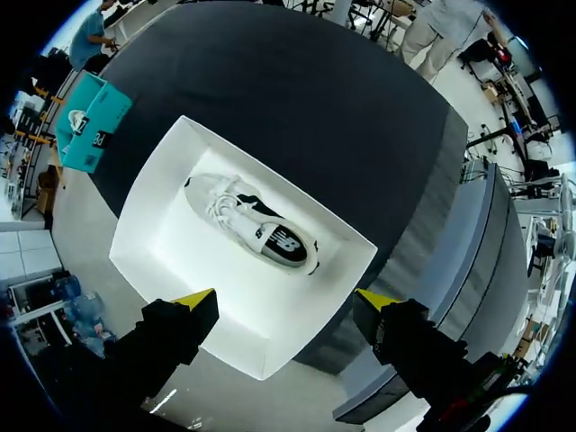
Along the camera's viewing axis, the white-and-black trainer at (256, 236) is 29 centimetres out.
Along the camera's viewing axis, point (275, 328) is 39 centimetres out.
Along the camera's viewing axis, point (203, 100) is 39 centimetres out.
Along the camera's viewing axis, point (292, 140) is 39 centimetres out.
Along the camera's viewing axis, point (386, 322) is 7 centimetres out.
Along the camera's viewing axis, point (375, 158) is 40 centimetres out.
